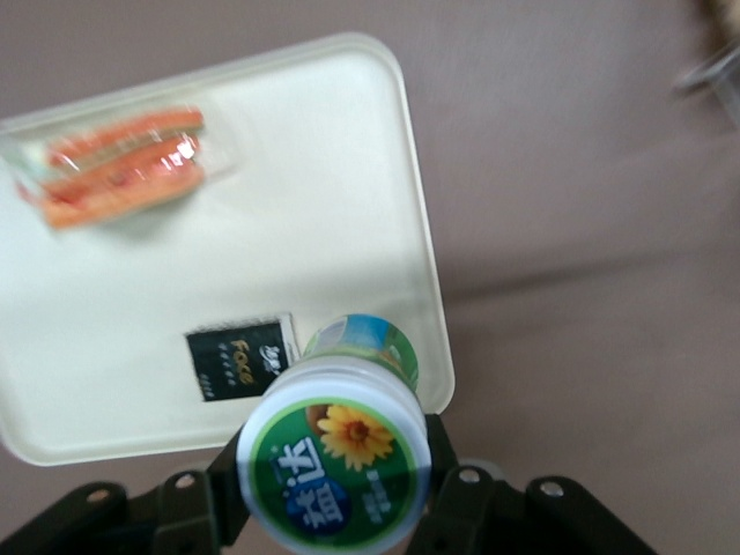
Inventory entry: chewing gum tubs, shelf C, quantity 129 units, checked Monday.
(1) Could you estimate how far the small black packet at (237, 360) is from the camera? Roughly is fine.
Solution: 320 mm
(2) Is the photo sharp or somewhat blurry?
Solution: Somewhat blurry
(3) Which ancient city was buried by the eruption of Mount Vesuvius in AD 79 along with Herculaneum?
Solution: Pompeii was buried along with Herculaneum.
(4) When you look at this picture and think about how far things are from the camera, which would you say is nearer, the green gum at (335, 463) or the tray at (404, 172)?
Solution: the green gum
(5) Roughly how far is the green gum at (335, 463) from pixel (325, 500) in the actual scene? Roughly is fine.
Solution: 12 mm
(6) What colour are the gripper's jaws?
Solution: The gripper's jaws are black.
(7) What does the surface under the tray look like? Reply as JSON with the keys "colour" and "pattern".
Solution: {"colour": "greyish brown", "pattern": "plain"}
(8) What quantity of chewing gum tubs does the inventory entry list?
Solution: 129 units
